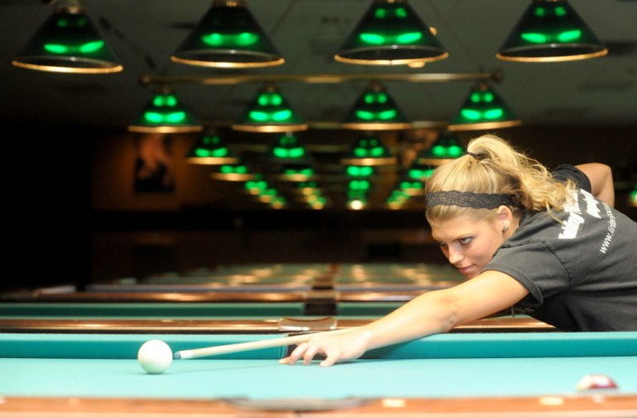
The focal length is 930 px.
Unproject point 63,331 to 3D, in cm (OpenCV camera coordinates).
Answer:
(-88, 42, 323)

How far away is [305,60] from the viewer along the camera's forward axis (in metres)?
10.5

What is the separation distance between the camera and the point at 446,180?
289cm

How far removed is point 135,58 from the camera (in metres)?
10.7

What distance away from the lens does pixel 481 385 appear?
2.01 meters

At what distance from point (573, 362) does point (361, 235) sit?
15.4m

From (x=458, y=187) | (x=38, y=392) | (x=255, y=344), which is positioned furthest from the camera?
(x=458, y=187)

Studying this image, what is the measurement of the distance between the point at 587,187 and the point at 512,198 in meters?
0.70

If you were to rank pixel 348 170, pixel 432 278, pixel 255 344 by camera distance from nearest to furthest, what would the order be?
pixel 255 344
pixel 432 278
pixel 348 170

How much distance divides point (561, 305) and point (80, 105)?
12.2 meters

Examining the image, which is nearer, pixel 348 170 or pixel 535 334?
pixel 535 334

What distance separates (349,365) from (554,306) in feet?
2.56

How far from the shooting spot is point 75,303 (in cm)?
514

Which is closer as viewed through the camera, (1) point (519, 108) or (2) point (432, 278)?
(2) point (432, 278)

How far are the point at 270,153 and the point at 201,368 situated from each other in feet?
22.8

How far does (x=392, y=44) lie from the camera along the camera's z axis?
4.26 metres

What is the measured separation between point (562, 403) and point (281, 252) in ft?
52.4

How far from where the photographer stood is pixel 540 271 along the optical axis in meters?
2.57

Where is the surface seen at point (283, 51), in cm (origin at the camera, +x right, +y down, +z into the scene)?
(-38, -171, 1015)

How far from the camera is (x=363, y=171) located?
449 inches

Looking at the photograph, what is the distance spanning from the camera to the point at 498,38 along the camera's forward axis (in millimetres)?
9586

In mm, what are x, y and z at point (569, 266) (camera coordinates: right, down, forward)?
(709, 163, 2635)
